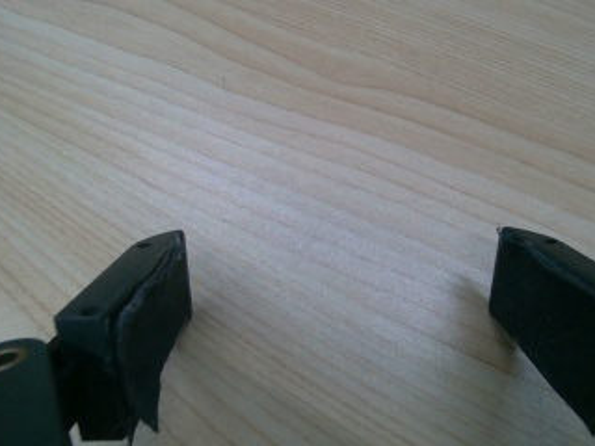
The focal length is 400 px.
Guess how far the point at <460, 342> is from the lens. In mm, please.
Roughly 99 mm from the viewpoint.

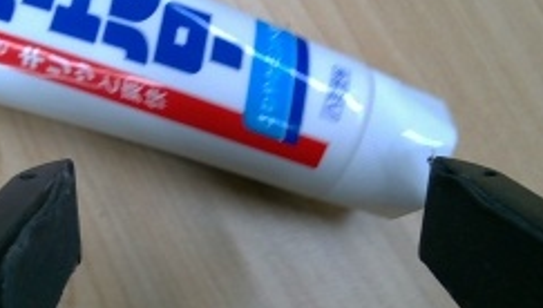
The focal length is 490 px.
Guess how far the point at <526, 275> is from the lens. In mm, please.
Roughly 75 mm from the viewpoint.

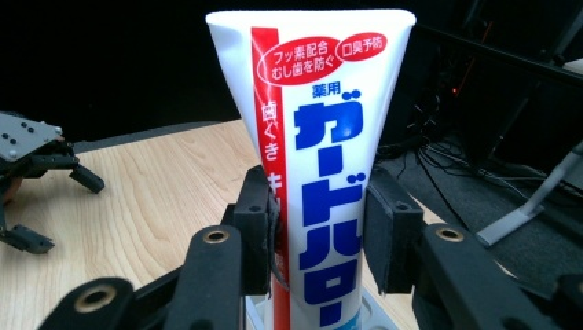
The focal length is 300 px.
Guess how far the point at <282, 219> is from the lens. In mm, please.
Roughly 85 mm from the viewpoint.

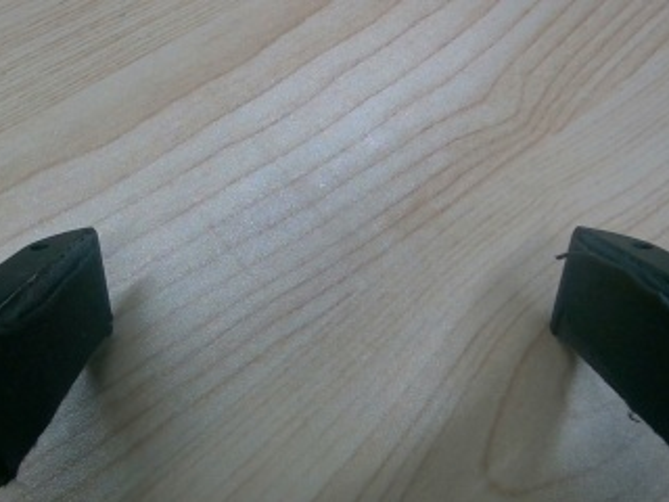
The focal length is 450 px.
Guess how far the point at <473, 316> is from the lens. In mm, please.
Roughly 102 mm from the viewpoint.

